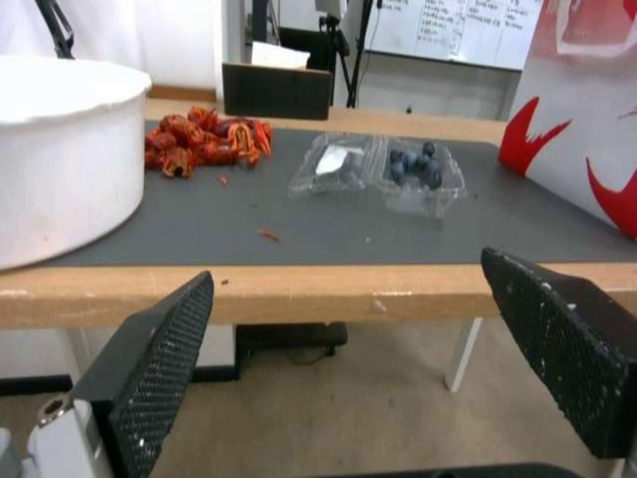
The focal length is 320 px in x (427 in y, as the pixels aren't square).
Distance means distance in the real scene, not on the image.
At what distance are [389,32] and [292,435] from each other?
7.828 ft

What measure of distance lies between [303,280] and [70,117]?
19.1cm

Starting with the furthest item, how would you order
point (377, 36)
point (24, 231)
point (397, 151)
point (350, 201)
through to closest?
point (377, 36) > point (397, 151) > point (350, 201) > point (24, 231)

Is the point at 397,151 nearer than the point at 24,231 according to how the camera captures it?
No

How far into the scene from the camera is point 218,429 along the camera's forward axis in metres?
1.031

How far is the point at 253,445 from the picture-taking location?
100.8 centimetres

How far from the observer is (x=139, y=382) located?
0.074 m

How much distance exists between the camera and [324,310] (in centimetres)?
26.5

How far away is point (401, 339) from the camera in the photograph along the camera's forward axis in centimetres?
141.2

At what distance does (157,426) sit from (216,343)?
1.100 meters

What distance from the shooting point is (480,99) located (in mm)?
3199

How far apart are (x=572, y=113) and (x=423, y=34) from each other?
2.494 metres

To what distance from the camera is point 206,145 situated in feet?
1.428

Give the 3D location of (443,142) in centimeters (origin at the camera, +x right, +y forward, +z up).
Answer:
(26.5, 68.1, 15.8)

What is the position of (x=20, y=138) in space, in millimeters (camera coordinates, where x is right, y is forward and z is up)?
(-192, 207, 50)

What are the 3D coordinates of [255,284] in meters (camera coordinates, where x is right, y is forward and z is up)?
(-0.050, 0.262, -0.025)

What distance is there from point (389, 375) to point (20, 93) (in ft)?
3.960

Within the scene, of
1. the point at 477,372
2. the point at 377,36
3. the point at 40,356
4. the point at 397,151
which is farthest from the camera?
the point at 377,36

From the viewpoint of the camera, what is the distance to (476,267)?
31.1 centimetres

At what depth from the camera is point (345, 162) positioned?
1.342ft

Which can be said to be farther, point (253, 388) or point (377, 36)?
point (377, 36)

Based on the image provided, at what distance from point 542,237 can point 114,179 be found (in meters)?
0.448
